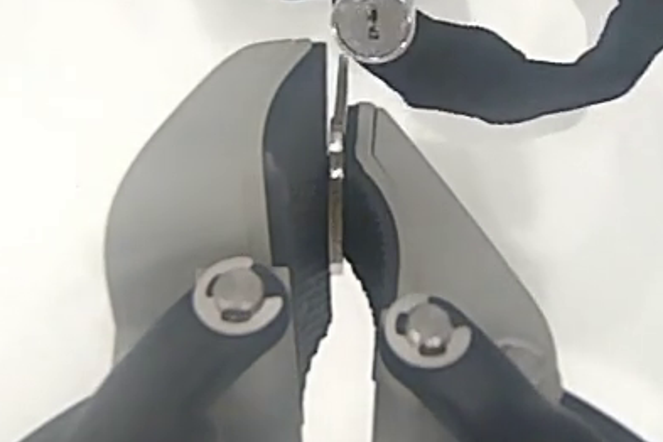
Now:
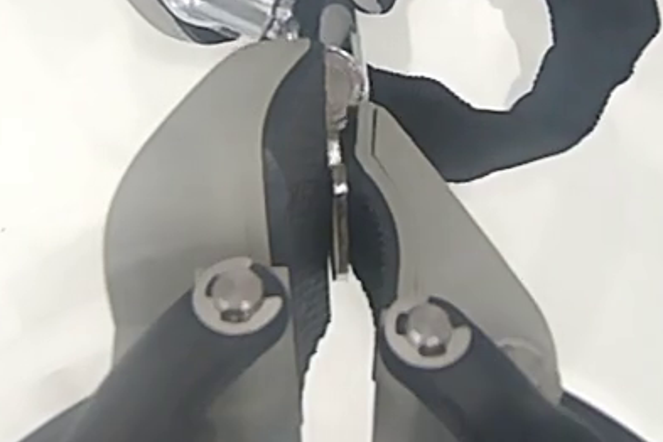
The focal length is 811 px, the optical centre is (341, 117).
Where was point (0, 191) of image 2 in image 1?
[76, 153]
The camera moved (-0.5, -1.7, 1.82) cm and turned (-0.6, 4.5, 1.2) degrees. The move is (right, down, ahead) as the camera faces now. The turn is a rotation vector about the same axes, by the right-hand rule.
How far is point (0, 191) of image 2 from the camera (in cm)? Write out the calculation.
Match in image 1: (76, 153)
Lens distortion: small
Without the rotation = (76, 153) rotated by (0.6, -4.5, -1.2) degrees = (4, 152)
Shift in y = 152 - 191 = -39 px
Pixels from centre = 152 - 117 = 35 px
Depth = (focal length * move down - pixels from centre * move ahead) / shift = (811 * (-1.7) - 35 * 1.82) / (-39) = (-1378.7 - 63.7) / (-39) = -1442.4 / (-39) = 37.0 cm
